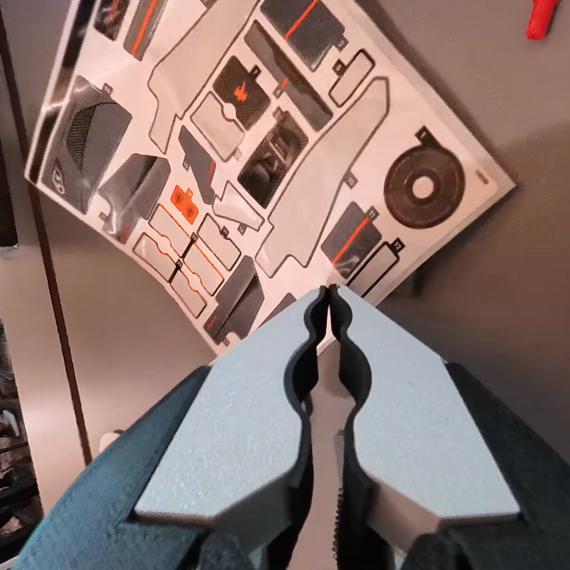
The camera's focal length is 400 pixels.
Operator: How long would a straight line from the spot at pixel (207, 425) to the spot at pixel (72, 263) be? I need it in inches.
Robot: about 11.2 inches
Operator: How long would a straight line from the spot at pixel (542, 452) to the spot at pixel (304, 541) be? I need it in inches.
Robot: about 5.8 inches
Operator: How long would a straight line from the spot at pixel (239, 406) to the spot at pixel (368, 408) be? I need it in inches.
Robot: about 1.1 inches
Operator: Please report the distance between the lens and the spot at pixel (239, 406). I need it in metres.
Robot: about 0.083 metres
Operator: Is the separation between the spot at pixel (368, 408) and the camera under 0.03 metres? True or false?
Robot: false
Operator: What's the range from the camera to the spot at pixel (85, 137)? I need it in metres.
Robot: about 0.187 metres
